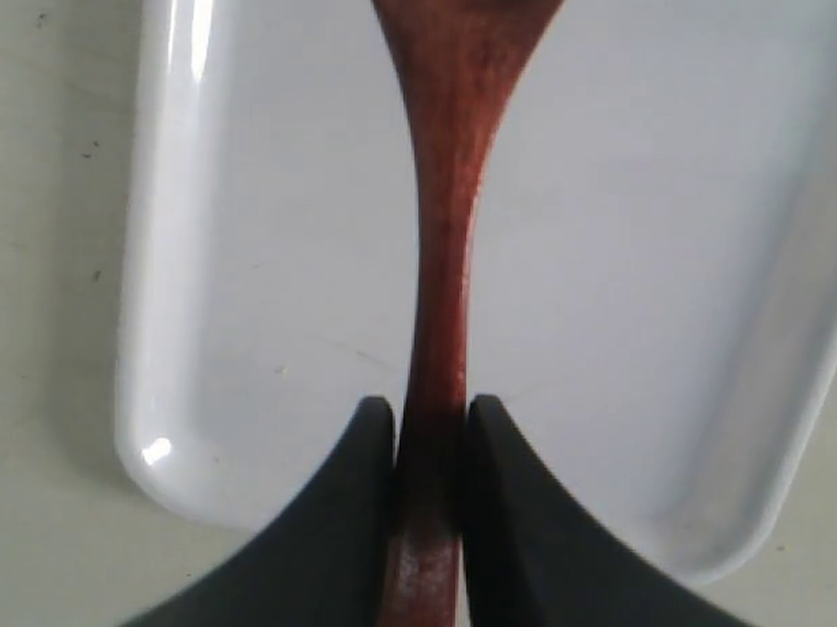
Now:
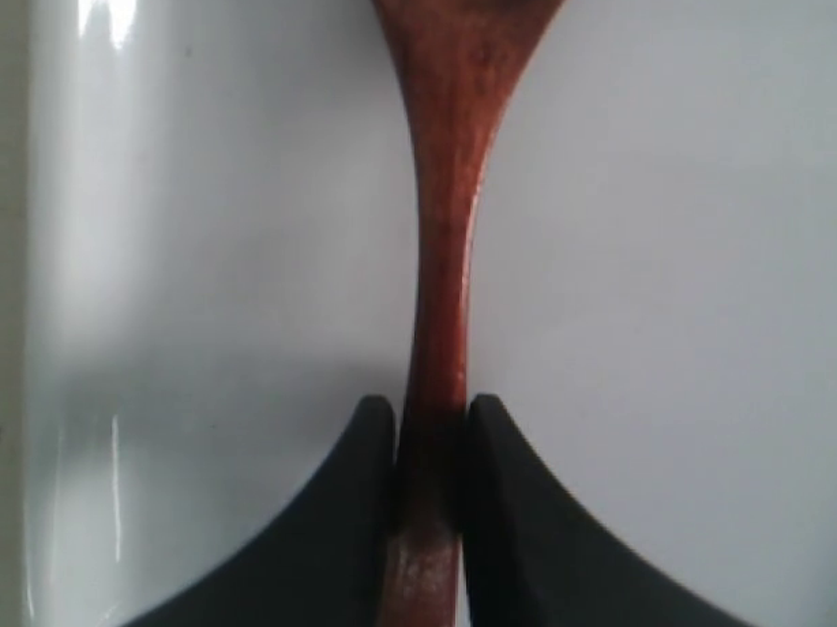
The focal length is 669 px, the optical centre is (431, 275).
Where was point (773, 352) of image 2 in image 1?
[651, 209]
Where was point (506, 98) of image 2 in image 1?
moved
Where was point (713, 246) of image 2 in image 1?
[604, 130]
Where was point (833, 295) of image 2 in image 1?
[690, 166]
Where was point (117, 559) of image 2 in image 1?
[187, 370]
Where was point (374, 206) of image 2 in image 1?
[371, 102]
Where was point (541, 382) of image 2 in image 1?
[490, 233]
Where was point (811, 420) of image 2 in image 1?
[682, 261]
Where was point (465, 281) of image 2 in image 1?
moved
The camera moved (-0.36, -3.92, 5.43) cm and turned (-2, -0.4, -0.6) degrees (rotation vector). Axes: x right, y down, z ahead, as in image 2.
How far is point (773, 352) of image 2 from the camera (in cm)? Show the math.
In image 1: (651, 209)
Lens distortion: small
Corrected for the turn = (651, 209) rotated by (2, 0.4, 0.6) degrees = (658, 187)
Parallax in y = 187 − 352 = -165 px
Pixels from centre = 187 − 275 = -88 px
Depth = (focal length × move down − pixels from centre × move ahead) ÷ parallax = (669 × (-3.92) − (-88) × 5.43) ÷ (-165) = (-2622.48 − (-477.84)) ÷ (-165) = -2144.64 ÷ (-165) = 13.0 cm
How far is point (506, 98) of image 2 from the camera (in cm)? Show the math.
In image 1: it moved, so can't triangulate
Depth by eye ≈ 9.7 cm
